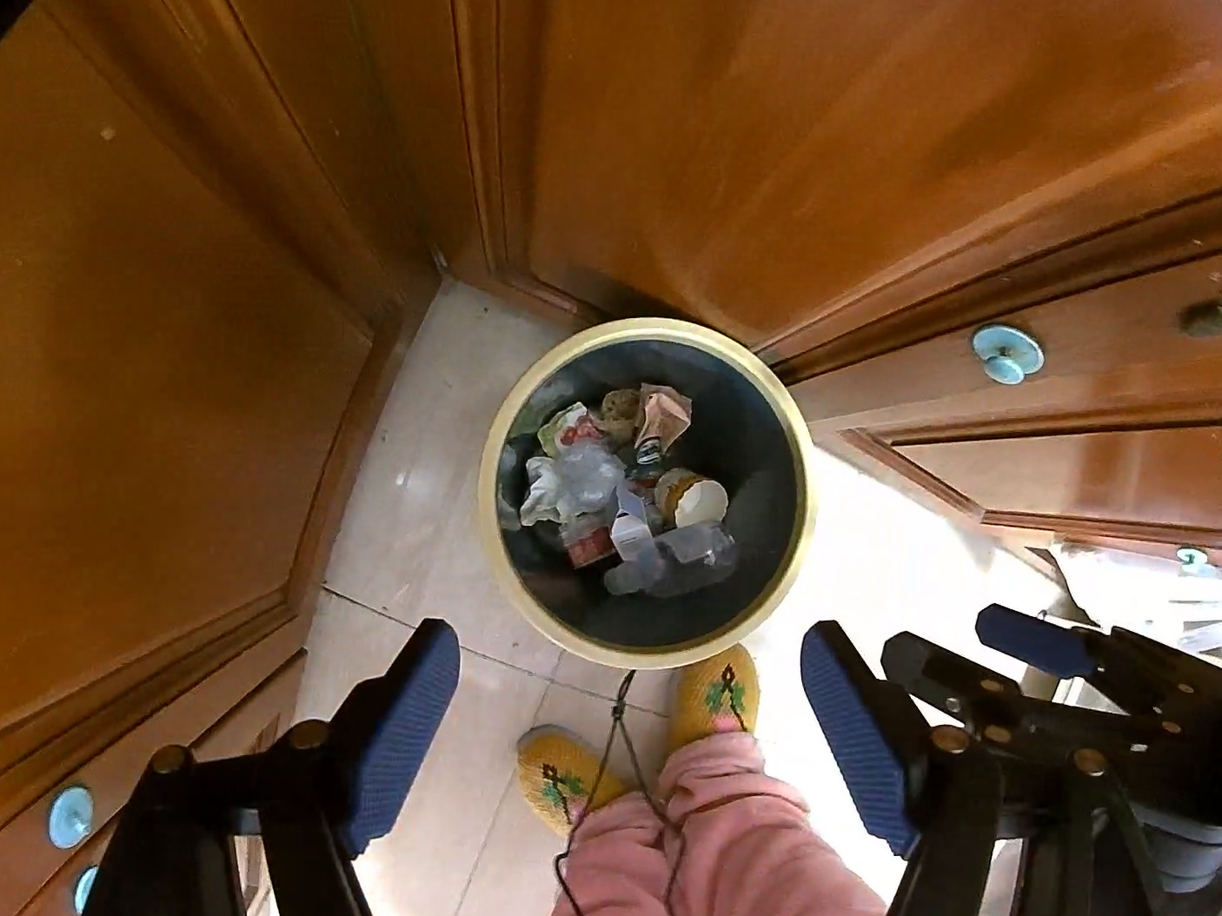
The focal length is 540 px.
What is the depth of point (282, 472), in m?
0.316
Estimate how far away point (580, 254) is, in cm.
34.4
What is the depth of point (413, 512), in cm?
53.6
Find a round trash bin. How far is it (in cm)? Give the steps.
Location: (787, 422)
Edges: (631, 318), (660, 669)
Apparent span = sqrt((660 - 631)^2 + (669 - 318)^2) = 352 px
Actual span ≈ 23.7 cm
Depth = focal length * actual span / apparent span = 540 * 23.7 / 352 = 36.4 cm
